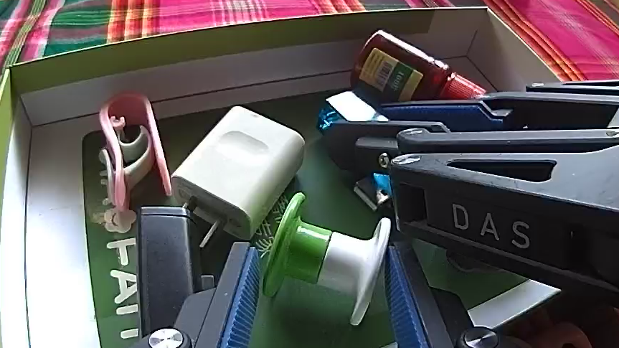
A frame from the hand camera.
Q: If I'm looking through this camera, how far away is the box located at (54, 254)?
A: 13.3 centimeters
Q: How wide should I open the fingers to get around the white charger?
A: 3.4 centimeters
